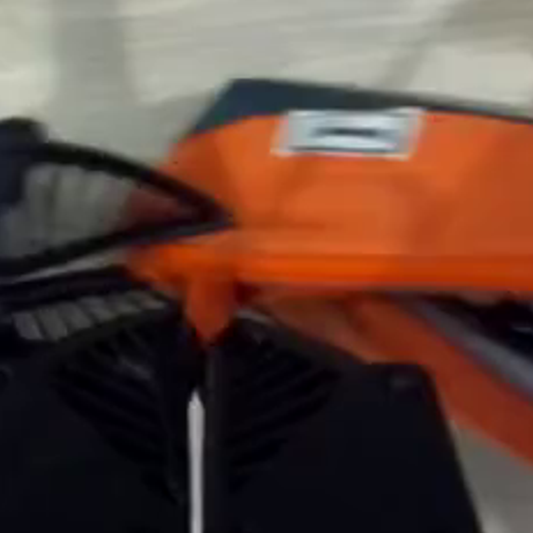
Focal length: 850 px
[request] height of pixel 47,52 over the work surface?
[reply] 0.0 centimetres
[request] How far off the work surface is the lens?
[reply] 29.6 centimetres
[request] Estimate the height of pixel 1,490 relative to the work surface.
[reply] 22.0 centimetres
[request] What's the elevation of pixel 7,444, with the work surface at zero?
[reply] 21.4 centimetres
